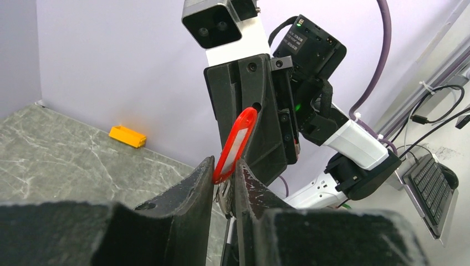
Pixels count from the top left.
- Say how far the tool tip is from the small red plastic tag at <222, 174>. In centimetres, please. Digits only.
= 0.8
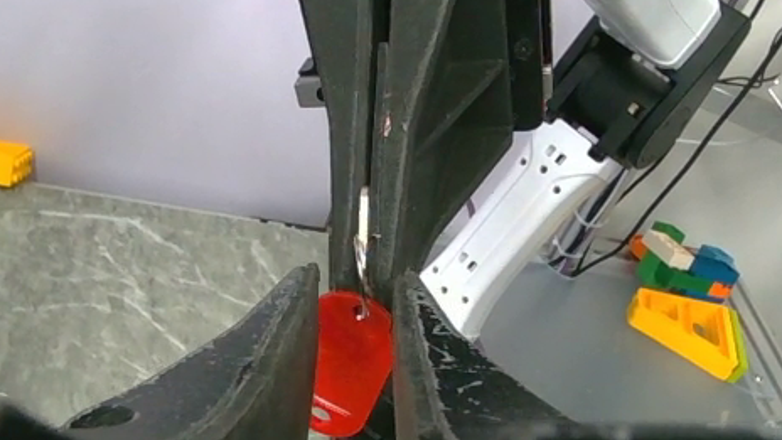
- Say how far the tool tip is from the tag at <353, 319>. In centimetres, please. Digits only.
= 1.1
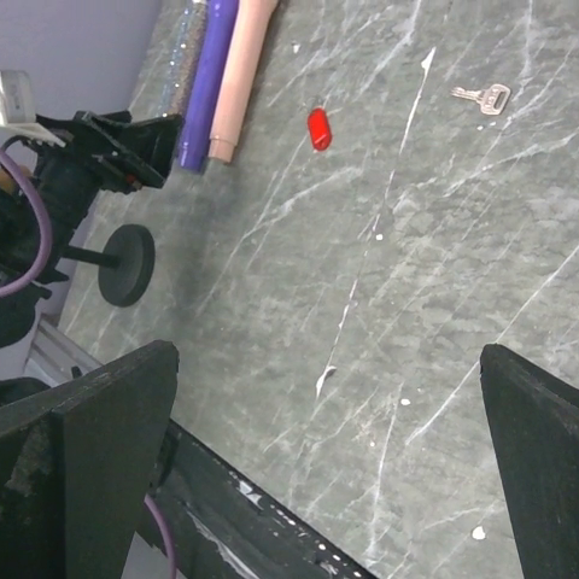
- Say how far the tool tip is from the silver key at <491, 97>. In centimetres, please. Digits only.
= 34.5
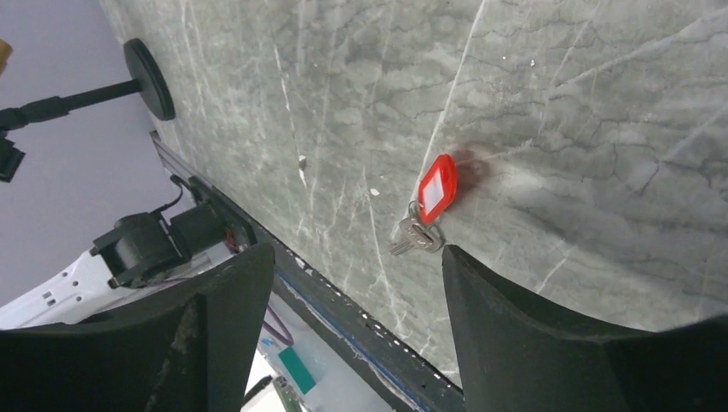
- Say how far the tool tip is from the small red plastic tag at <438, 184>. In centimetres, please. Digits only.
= 4.8
